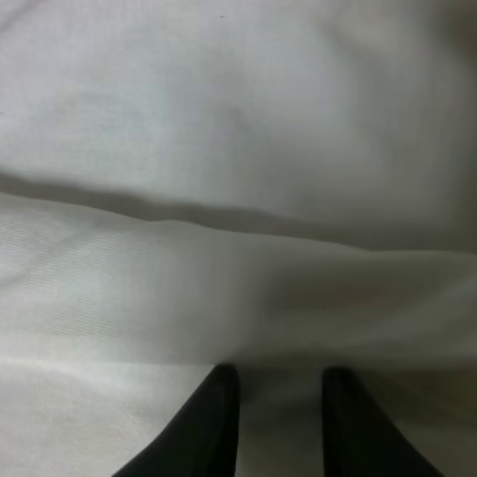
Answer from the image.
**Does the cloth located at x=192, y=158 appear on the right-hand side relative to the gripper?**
no

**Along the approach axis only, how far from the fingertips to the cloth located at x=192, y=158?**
About 0.03 m, forward only.

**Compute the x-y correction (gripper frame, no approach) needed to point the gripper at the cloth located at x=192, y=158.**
It's 0.02 m to the left and 0.04 m up.

